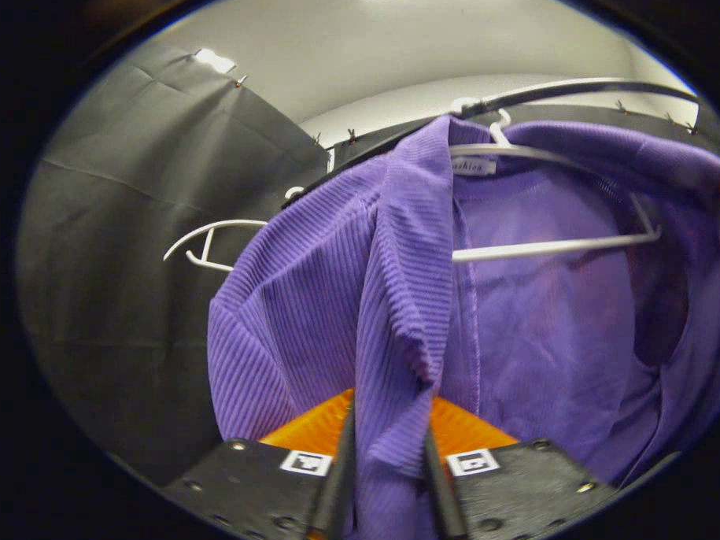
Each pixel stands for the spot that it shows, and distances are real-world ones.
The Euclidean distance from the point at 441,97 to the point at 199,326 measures 2345 mm.
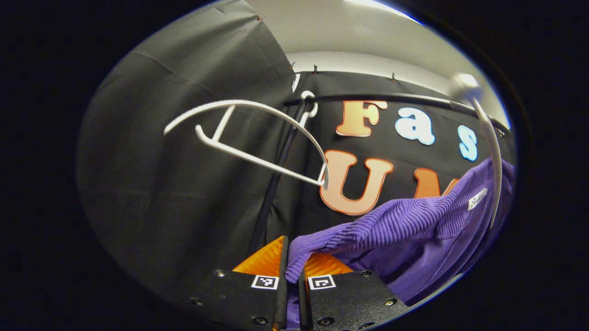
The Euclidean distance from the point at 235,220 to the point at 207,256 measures 243 mm.
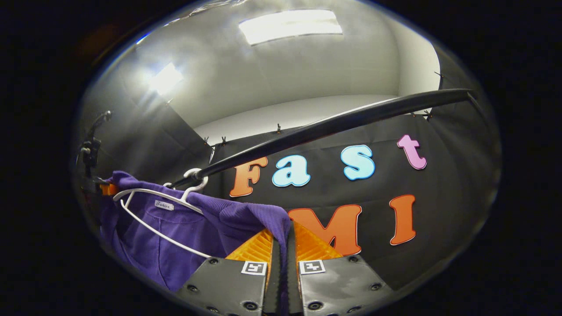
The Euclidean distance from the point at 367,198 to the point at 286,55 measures 1792 mm.
